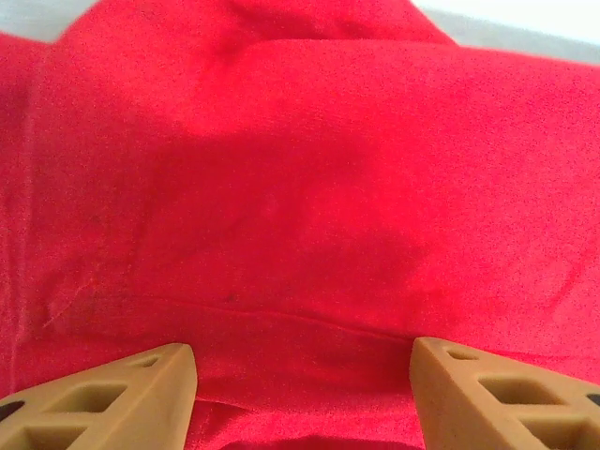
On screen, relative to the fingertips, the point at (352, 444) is lower.
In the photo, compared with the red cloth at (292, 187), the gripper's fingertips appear lower.
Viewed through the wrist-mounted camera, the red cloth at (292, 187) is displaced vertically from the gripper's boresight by 39 millimetres up.
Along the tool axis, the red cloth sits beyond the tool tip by 19 millimetres.
